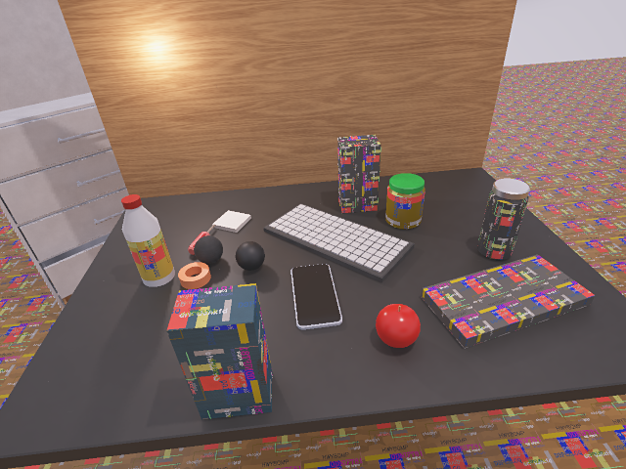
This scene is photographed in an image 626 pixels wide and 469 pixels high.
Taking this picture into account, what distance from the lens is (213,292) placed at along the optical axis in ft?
1.473

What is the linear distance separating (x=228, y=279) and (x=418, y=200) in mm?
417

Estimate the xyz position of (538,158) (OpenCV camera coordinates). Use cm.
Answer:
(150.0, -50.4, 254.3)

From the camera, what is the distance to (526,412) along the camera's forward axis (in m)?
1.122

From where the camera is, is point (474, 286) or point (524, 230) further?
point (524, 230)

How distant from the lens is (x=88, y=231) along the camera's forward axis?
141.2 cm

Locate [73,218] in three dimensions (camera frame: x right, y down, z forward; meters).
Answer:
(-0.851, -0.057, 1.360)

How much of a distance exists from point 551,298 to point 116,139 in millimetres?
998

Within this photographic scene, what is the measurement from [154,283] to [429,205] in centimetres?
63.3

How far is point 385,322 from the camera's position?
55.4cm

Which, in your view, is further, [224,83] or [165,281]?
[224,83]

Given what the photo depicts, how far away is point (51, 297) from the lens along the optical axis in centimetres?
165.8

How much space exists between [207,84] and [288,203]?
0.339m

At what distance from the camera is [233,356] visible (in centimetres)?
43.5

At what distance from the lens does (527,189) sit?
2.162ft

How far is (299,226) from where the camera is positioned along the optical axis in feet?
2.777

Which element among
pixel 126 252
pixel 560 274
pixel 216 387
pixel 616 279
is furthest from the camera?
pixel 616 279
